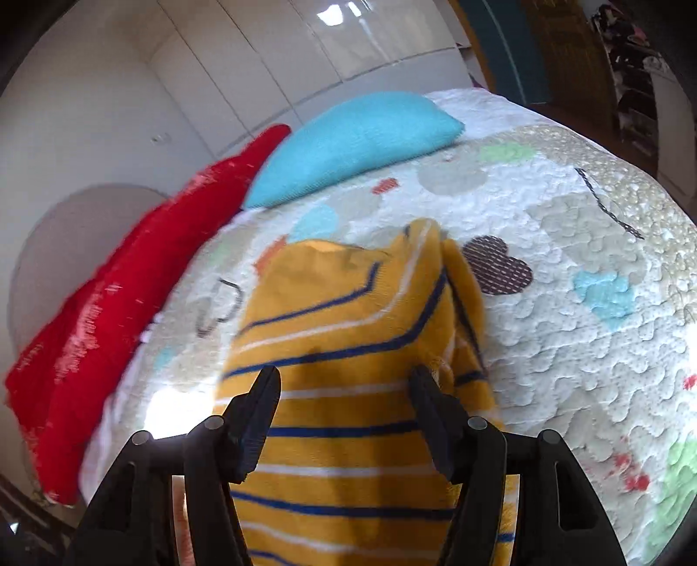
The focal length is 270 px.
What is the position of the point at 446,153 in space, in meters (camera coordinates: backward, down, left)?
(-0.350, -0.227, -0.159)

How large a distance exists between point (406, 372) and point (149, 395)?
0.408 metres

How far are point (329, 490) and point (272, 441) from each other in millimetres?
41

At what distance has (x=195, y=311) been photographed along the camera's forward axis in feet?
1.368

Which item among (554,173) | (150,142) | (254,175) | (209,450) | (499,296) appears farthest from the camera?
(150,142)

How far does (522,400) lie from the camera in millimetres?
124

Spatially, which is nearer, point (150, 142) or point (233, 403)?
point (233, 403)

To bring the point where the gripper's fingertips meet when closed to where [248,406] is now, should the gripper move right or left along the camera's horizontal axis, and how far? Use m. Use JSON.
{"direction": "left", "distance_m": 0.035}

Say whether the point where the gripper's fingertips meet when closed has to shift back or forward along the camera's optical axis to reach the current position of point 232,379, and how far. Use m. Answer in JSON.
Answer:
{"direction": "forward", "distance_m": 0.037}

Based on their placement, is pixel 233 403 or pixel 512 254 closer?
pixel 233 403

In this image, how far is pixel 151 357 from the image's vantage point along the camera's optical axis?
1.268 ft

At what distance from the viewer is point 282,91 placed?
1463mm

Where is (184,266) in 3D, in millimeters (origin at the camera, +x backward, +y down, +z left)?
(-579, -84, 398)

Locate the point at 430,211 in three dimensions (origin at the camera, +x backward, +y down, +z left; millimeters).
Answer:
(-278, -99, -97)

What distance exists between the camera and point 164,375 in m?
0.334

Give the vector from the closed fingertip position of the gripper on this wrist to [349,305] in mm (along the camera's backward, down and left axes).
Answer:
(-24, -34, -2)

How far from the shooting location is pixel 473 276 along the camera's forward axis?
16.9 centimetres

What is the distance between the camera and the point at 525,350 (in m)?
0.142

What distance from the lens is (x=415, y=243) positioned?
0.162 metres

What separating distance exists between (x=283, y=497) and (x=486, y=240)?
249mm

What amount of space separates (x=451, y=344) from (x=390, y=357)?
1.30 inches

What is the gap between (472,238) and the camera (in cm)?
22.7

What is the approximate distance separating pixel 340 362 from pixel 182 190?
840 mm

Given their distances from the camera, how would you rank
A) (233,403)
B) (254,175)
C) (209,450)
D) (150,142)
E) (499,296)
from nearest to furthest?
(209,450) → (233,403) → (499,296) → (254,175) → (150,142)

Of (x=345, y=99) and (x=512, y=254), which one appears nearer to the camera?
(x=512, y=254)

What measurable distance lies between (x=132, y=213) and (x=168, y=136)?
0.799 meters

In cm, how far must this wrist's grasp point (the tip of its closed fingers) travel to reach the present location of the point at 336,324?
3.0
